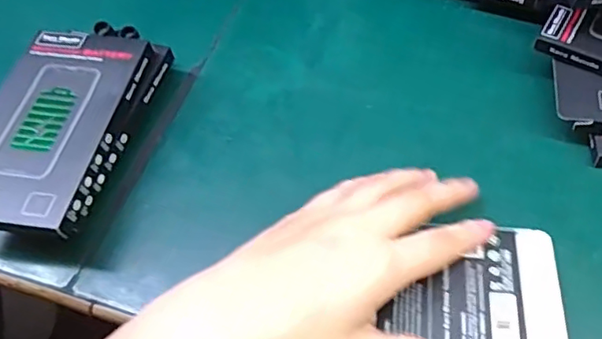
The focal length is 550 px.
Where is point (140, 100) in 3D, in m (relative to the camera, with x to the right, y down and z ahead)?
(-0.100, -0.045, 0.369)

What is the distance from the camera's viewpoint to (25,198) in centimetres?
32.5

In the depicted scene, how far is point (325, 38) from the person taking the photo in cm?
40.9

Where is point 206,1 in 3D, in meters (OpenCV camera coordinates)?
(-0.073, -0.132, 0.437)

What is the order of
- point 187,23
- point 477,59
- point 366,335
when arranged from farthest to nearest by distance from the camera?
1. point 187,23
2. point 477,59
3. point 366,335

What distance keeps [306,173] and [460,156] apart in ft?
0.327

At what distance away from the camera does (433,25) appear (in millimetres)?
400

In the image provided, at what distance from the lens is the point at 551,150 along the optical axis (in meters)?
0.336

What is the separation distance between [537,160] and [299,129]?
15.7 centimetres

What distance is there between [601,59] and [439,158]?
0.398 feet

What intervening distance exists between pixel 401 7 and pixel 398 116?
4.17 inches

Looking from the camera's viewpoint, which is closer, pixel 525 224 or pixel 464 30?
pixel 525 224

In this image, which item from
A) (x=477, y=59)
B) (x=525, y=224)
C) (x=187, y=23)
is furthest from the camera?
(x=187, y=23)

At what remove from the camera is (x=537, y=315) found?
276mm

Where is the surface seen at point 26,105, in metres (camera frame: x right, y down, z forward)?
(-0.161, -0.040, 0.356)

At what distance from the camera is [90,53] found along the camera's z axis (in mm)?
372

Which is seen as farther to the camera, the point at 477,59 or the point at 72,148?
the point at 477,59

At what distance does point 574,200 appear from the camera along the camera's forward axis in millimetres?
316

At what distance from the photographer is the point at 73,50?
37.2 centimetres

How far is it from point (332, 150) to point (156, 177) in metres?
0.113

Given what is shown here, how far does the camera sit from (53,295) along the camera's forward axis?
34.0 cm

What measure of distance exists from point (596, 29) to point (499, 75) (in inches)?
2.80
